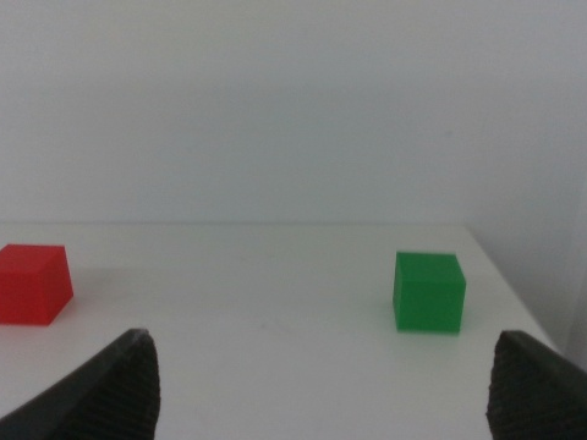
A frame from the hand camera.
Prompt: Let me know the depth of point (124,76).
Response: Looks like 59.1 cm.

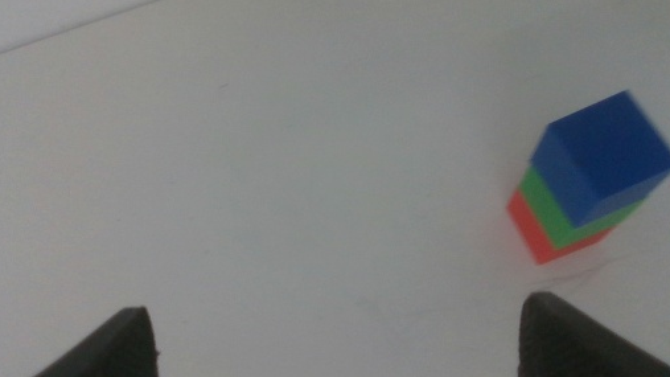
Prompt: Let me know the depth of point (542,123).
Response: Looks like 48.8 cm.

